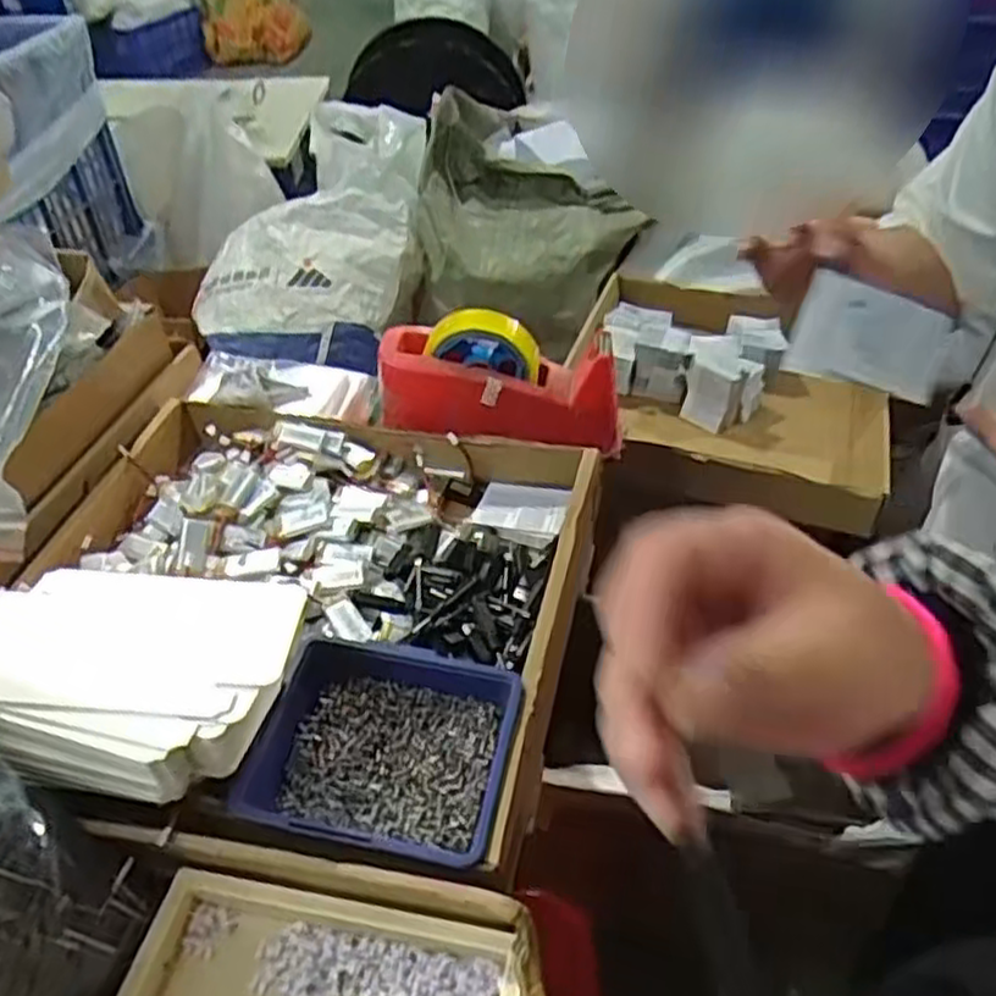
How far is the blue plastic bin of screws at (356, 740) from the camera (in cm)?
49.8
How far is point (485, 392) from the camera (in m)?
0.677
